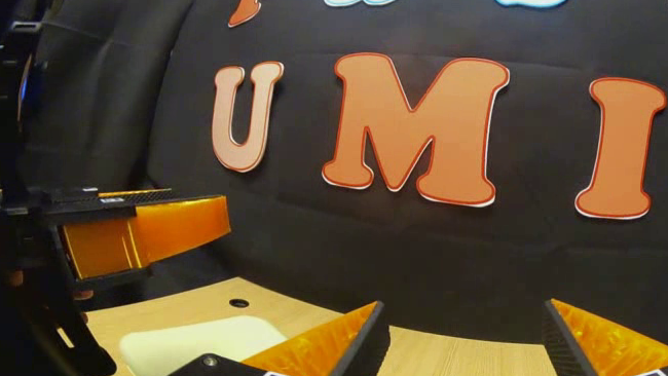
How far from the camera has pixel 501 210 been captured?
0.53m

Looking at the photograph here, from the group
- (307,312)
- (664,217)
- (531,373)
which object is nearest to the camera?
(664,217)

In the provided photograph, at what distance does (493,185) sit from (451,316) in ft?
1.14

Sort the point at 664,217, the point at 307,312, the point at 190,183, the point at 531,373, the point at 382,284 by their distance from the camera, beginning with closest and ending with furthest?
the point at 664,217
the point at 531,373
the point at 382,284
the point at 307,312
the point at 190,183

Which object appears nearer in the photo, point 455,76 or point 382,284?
point 455,76

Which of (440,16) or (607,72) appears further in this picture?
(440,16)

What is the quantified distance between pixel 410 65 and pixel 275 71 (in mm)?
331

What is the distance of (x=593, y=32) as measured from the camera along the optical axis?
40.6 centimetres

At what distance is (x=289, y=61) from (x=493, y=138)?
0.52 metres

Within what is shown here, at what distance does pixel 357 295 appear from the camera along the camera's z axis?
0.73 metres

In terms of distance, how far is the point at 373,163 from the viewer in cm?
64.2

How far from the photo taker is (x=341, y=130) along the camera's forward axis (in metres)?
0.67

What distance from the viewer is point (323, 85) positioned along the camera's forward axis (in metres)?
0.69

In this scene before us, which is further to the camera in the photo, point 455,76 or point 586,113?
point 455,76

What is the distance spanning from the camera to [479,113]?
20.76 inches

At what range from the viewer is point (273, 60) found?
2.523ft

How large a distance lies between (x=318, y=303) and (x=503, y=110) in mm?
664

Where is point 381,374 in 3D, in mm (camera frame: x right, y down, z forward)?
(51, 404, 541)

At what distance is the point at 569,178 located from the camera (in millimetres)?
463

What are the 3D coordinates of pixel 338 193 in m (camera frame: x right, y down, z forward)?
(0.009, 0.013, 0.696)

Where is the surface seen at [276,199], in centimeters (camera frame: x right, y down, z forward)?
(-13.8, 3.3, 78.1)

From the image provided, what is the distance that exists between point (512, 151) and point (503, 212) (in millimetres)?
128

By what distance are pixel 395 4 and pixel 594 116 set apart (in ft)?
1.66
